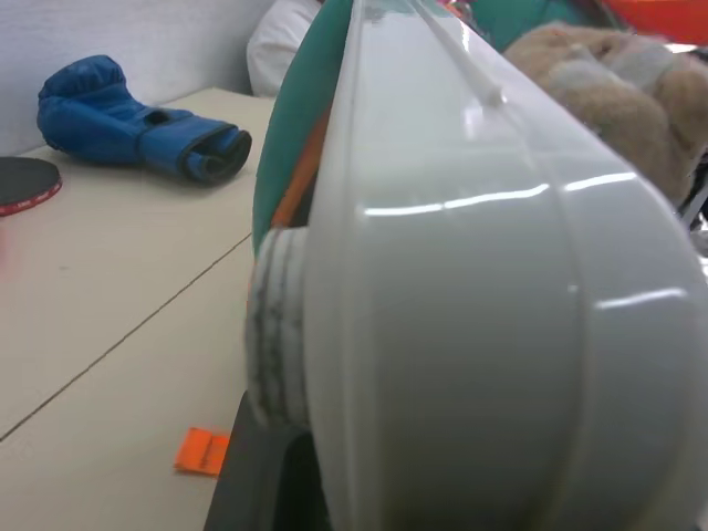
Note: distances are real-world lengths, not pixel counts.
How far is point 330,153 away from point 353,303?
2.8 centimetres

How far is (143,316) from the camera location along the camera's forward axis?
0.362 m

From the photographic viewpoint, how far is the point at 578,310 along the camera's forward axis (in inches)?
1.96

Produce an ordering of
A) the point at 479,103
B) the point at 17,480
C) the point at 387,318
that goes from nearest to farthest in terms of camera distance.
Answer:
the point at 387,318
the point at 479,103
the point at 17,480

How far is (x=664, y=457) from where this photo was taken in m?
0.050

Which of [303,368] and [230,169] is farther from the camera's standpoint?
[230,169]

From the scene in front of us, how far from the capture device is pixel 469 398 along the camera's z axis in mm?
48

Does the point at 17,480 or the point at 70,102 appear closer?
the point at 17,480

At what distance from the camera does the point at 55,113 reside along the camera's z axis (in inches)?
21.33

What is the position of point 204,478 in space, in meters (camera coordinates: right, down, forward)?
(-0.089, 0.126, 0.258)

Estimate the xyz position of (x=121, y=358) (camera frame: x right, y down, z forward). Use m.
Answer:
(-0.176, 0.069, 0.327)

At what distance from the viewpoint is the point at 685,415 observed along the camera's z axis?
0.050 meters

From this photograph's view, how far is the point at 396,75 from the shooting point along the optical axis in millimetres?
89

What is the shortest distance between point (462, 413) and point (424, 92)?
0.195 feet

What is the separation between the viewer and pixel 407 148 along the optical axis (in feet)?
0.211

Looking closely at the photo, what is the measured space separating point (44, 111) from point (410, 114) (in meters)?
0.647

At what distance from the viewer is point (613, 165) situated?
0.062m

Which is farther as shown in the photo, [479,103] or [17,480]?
[17,480]

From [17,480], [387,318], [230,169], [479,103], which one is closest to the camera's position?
[387,318]

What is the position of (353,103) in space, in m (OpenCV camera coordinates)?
(0.000, -0.030, 0.079)

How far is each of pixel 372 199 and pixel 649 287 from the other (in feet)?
0.116

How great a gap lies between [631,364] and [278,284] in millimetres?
42
